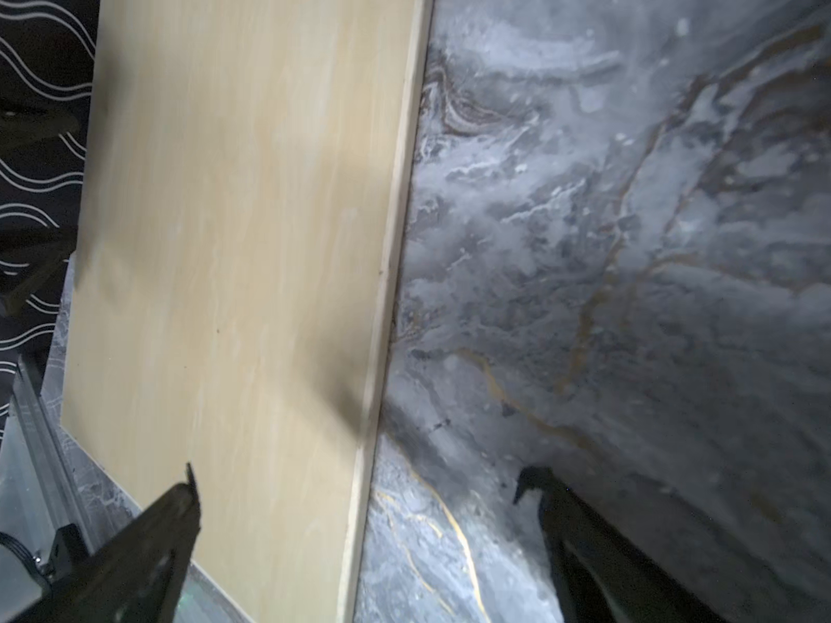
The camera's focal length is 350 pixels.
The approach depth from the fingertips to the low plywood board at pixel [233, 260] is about 10.1 centimetres.
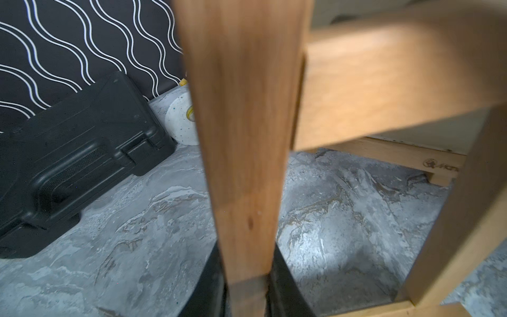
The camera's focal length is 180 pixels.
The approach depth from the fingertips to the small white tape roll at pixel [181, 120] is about 23.9 centimetres.
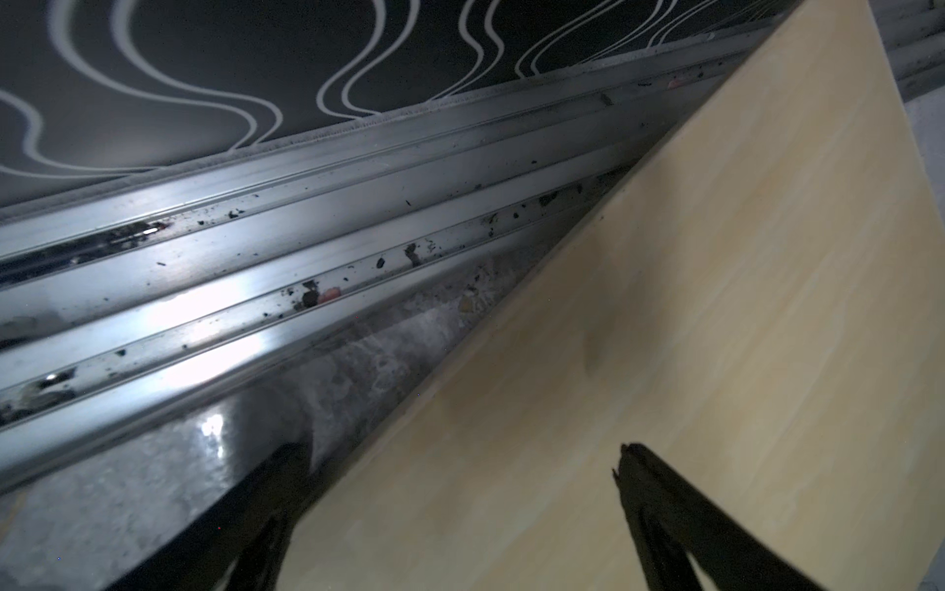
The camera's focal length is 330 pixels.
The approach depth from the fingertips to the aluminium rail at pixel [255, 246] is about 5.0 centimetres.
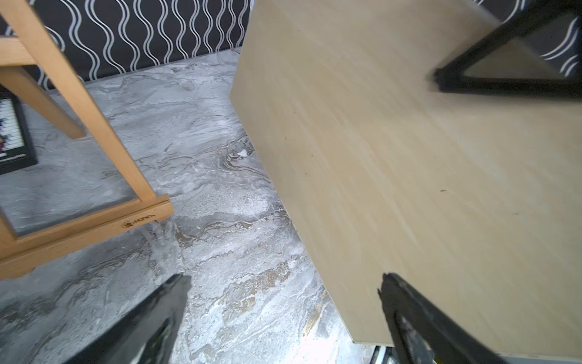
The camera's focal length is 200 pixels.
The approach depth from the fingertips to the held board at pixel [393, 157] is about 11.4 centimetres.
